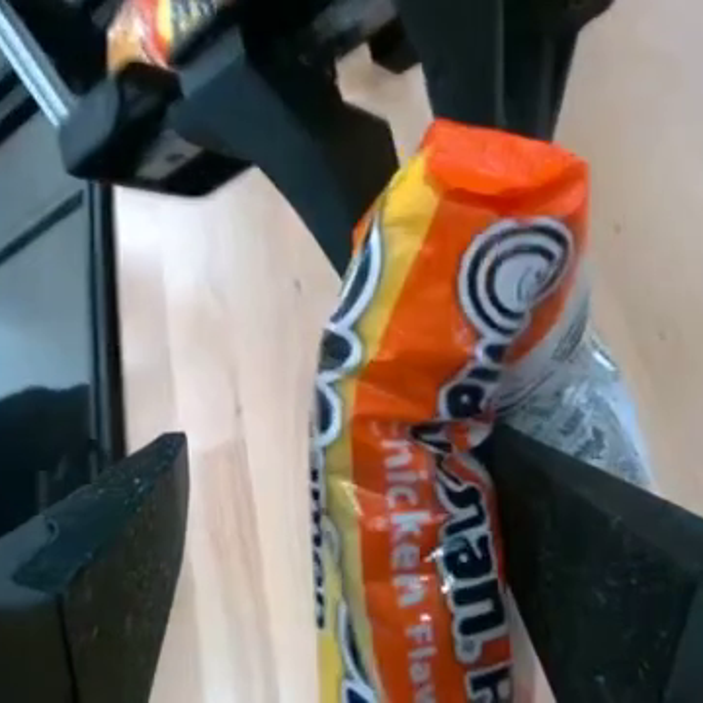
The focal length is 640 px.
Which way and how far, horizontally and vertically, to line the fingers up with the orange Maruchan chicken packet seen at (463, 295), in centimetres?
1.4 right, 3.3 up

